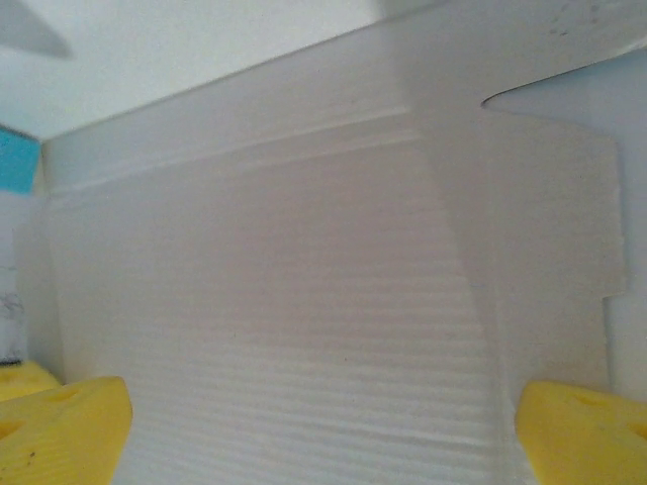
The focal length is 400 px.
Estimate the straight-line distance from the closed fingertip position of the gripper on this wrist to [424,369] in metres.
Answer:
0.03

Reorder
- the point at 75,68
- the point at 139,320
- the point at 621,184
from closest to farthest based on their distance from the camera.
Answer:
the point at 621,184, the point at 75,68, the point at 139,320

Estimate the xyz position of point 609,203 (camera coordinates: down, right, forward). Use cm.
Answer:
(-0.9, 6.2, 8.5)

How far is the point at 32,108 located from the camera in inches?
6.26

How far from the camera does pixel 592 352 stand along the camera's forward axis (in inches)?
3.44

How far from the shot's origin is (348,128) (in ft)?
0.37

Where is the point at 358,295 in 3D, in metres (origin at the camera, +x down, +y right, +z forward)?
(0.014, 0.010, 0.113)

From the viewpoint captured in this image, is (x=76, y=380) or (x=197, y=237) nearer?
(x=197, y=237)

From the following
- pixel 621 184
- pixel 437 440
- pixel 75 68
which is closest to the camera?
pixel 621 184

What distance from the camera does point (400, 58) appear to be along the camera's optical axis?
10.5 cm

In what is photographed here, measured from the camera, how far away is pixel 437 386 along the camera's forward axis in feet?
0.34

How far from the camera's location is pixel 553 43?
8.9cm

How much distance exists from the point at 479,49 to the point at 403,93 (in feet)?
0.07

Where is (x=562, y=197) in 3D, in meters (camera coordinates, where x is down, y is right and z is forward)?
(-0.011, 0.054, 0.089)

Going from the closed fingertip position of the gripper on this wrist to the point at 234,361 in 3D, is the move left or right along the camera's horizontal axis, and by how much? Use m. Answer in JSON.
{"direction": "left", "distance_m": 0.031}

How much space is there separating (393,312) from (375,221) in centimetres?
2.5

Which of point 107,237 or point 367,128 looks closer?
point 367,128

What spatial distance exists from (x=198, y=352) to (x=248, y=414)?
0.095ft

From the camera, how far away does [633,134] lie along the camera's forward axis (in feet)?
0.27

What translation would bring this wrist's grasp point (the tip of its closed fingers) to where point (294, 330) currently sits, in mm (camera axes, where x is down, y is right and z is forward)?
(-9, -10, 31)

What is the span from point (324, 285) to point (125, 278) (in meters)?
0.09

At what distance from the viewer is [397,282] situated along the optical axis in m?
0.11

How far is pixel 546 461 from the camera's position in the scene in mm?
84

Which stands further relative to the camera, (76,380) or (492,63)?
(76,380)

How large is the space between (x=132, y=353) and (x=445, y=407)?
0.409 feet

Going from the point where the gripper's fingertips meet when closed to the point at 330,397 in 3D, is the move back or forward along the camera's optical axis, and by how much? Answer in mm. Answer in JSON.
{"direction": "forward", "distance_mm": 26}

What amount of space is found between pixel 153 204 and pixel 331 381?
0.10m
